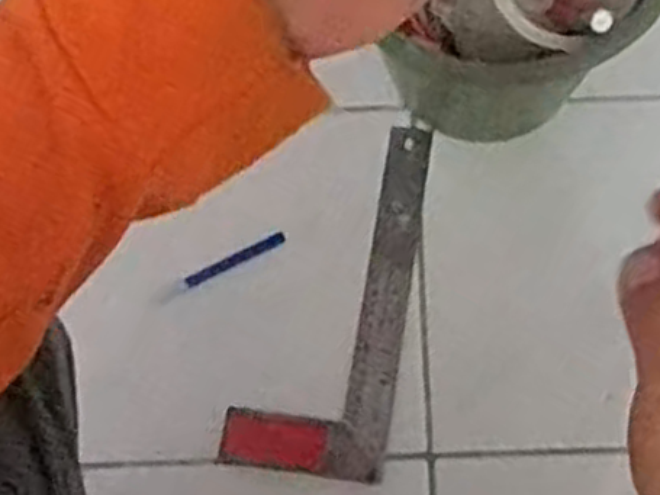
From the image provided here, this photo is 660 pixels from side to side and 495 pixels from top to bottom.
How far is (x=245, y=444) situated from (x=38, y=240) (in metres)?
0.466

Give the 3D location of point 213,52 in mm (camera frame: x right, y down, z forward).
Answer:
(-32, -54, 293)

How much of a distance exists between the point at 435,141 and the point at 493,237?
0.099 m

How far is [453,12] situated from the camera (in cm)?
81.9

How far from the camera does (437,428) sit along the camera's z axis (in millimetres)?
766

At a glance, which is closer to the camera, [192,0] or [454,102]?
[192,0]

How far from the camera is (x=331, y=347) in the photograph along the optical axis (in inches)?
31.48

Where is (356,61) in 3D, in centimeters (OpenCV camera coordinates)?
(2.3, -15.3, 87.0)

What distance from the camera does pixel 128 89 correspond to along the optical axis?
0.289 meters

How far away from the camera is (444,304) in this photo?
0.809m

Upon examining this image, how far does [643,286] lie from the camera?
0.333m

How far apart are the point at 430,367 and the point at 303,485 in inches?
5.37

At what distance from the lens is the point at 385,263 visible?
2.677ft

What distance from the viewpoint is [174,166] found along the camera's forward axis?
0.315 metres

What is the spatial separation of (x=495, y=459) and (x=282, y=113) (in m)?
0.489

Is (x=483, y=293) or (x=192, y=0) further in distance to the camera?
(x=483, y=293)

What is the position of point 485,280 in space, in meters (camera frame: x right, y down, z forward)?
(0.125, 0.028, 0.816)

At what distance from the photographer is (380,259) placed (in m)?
0.816

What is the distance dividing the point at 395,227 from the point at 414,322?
3.16 inches

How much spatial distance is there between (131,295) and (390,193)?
224 millimetres
